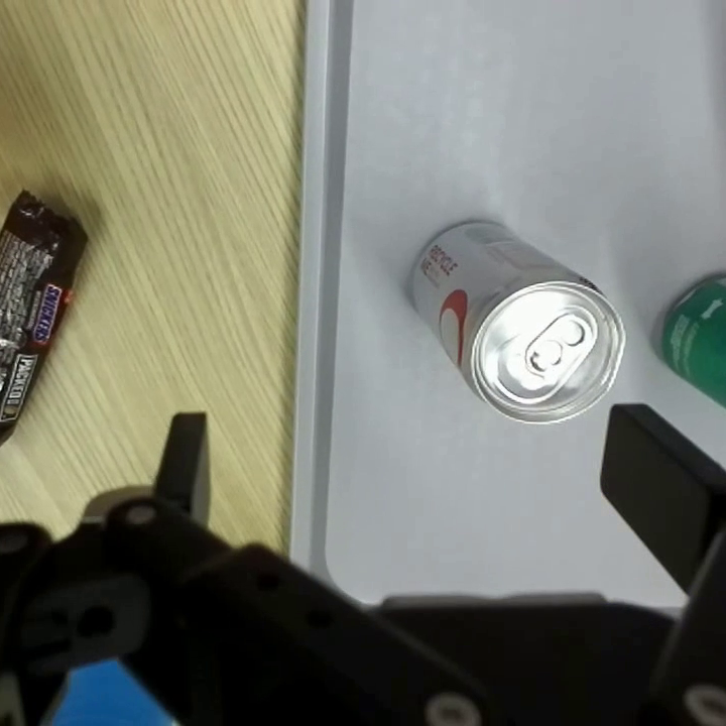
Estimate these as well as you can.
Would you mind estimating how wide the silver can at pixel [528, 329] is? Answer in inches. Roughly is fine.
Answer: Close to 2 inches.
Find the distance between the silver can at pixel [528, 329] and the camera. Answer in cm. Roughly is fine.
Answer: Somewhere near 26 centimetres.
